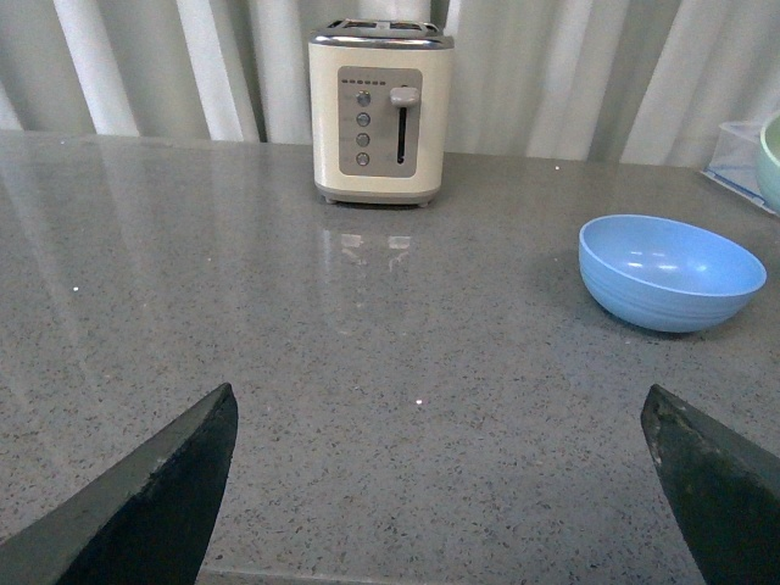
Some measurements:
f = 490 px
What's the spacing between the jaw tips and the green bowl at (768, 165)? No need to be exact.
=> I estimate 38 cm.
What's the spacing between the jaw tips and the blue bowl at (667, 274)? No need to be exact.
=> I estimate 40 cm.
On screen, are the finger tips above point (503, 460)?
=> Yes.
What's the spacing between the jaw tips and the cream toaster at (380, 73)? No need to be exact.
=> I estimate 45 cm.
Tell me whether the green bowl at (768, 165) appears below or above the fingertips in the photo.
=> The green bowl at (768, 165) appears above the fingertips in the photo.
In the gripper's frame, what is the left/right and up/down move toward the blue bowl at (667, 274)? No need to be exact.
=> Move 23 cm right and 12 cm down.
